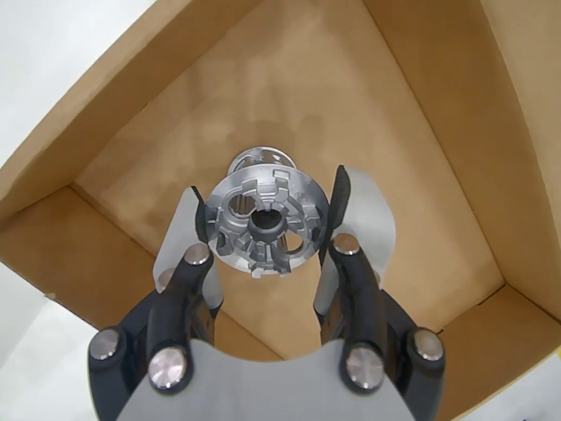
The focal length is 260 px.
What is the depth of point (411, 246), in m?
0.202
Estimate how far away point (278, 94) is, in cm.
15.6
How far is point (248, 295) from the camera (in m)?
0.202
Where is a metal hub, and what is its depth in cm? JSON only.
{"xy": [266, 202], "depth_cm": 10.6}
